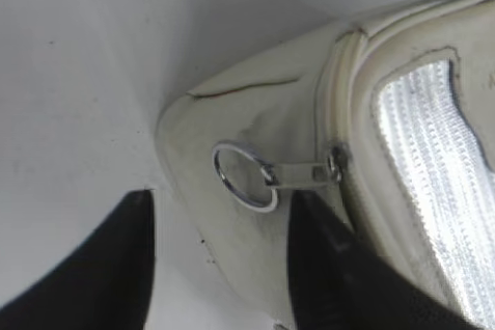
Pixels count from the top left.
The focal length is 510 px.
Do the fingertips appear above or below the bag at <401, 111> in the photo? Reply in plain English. The fingertips appear below the bag at <401, 111> in the photo.
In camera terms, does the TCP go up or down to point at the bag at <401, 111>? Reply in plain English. For the jaws to point directly at the bag at <401, 111>, the camera frame direction is up.
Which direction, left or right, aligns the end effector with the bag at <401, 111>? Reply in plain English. To grasp the bag at <401, 111>, the jaws have to slide right.
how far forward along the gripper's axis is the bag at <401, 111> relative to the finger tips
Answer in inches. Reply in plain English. The along-axis distance from the fingertips to the bag at <401, 111> works out to 2.0 inches.
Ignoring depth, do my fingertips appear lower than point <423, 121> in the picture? Yes.
